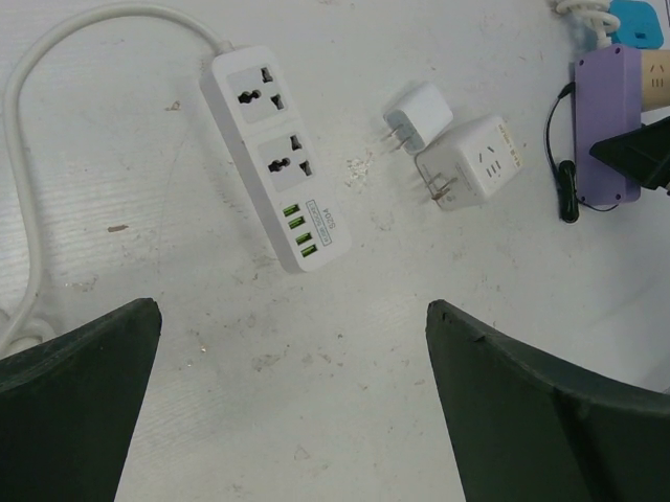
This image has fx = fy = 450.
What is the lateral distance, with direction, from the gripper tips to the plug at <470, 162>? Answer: Right by 5.2 inches
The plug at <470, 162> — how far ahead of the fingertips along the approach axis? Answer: Roughly 7.9 inches
